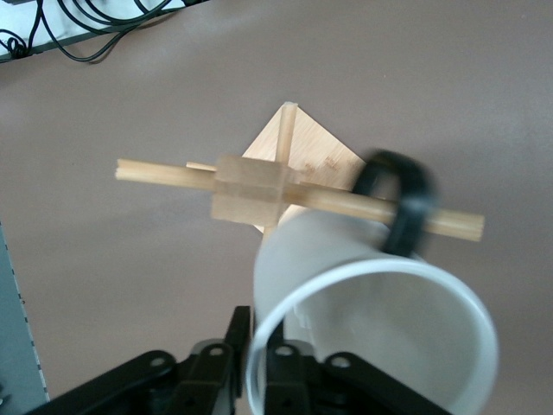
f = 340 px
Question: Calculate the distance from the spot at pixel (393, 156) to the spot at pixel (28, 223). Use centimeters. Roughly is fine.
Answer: About 57 centimeters.

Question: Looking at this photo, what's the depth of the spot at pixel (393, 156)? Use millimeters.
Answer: I'd estimate 145 millimeters.

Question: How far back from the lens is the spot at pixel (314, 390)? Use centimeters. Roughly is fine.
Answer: The camera is 11 centimeters from the spot at pixel (314, 390).

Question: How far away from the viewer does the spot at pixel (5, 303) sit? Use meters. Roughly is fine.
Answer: Approximately 0.52 meters.

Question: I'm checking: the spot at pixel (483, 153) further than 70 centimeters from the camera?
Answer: no

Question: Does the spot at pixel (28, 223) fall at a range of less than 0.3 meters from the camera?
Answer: no

